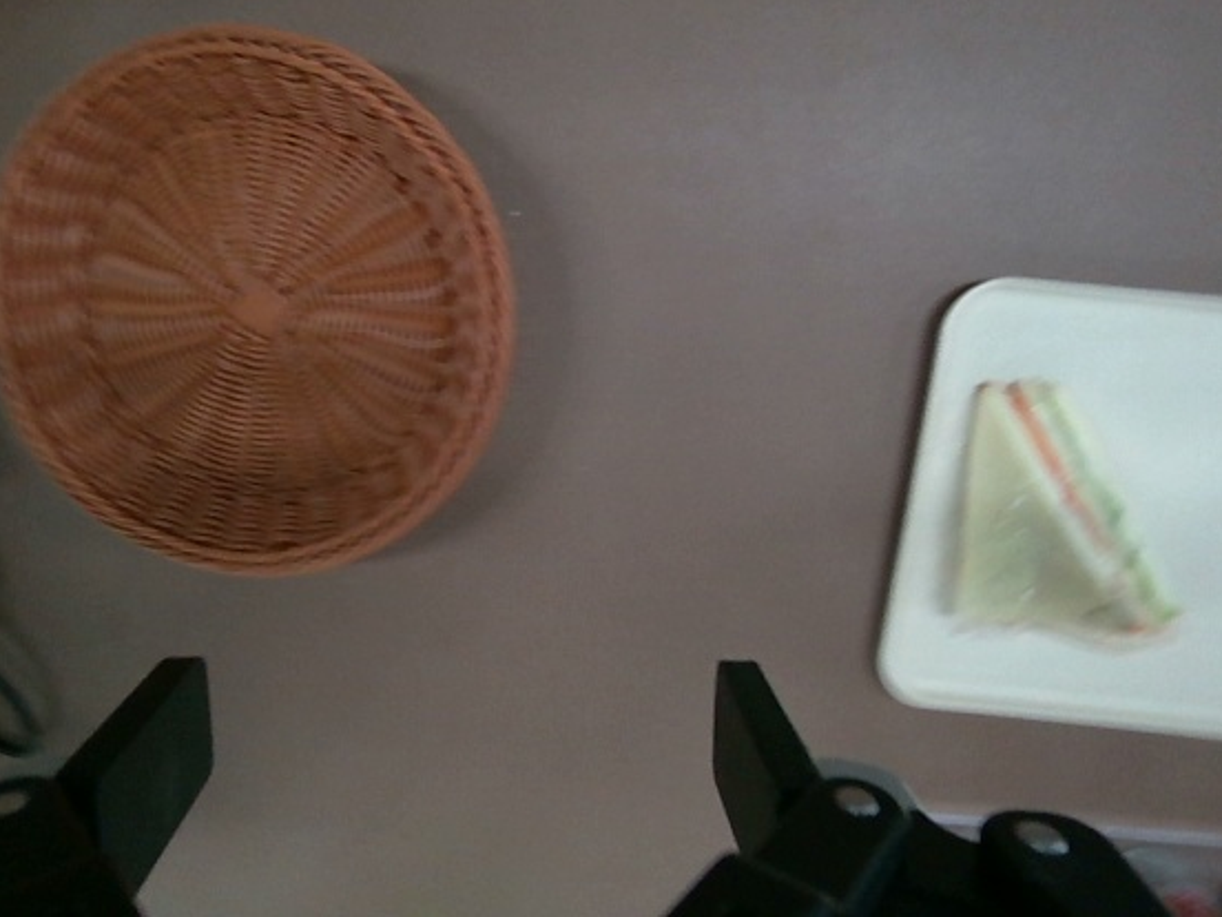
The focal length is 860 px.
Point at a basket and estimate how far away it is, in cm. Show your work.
Pixel: (249, 280)
Opposite edges: (246, 27), (246, 572)
Apparent size = 572 - 27 = 545 px
True size ≈ 29.2 cm
Distance = focal length × true size / apparent size = 860 × 29.2 / 545 = 46.1 cm
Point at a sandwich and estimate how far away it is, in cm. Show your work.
Pixel: (1050, 552)
Opposite edges: (1064, 628), (1082, 425)
Apparent size = √((1082 - 1064)² + (628 - 425)²) = 204 px
True size ≈ 12.7 cm
Distance = focal length × true size / apparent size = 860 × 12.7 / 204 = 53.5 cm
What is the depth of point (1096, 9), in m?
0.461
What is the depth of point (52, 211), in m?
0.473
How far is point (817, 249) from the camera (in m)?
0.491
